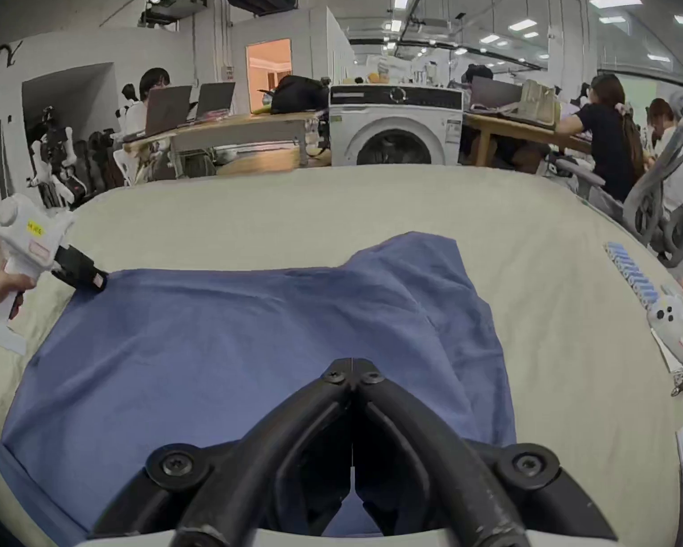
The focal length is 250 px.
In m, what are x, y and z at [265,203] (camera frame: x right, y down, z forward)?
(-0.165, -0.148, 0.517)

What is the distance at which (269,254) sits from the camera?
14.00 inches

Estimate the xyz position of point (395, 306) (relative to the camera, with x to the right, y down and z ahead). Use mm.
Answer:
(51, 32, 238)

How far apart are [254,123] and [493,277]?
94.8 centimetres

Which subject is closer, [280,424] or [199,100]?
[280,424]

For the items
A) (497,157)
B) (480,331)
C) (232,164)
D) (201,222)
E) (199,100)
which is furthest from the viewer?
(232,164)

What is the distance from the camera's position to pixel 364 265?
0.900 ft

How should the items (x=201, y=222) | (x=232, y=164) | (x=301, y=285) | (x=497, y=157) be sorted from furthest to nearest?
(x=232, y=164) > (x=497, y=157) > (x=201, y=222) > (x=301, y=285)

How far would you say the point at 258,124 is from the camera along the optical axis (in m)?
0.83

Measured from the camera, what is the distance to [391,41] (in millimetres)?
4765

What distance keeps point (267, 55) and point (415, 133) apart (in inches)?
223.70

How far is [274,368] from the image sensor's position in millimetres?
209

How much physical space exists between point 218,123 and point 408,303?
40.99 inches

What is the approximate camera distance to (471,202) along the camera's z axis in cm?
48.7

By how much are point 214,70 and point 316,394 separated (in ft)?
20.77

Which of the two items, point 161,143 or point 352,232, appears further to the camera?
point 161,143

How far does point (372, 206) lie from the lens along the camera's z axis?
1.573ft

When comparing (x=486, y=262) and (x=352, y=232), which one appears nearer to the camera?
(x=486, y=262)

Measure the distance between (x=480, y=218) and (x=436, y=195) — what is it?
0.426 feet

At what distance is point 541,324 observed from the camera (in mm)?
222

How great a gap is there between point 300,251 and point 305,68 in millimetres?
5967

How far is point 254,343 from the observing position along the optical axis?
0.23 metres

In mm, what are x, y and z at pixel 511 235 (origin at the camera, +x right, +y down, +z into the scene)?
(296, -61, 373)
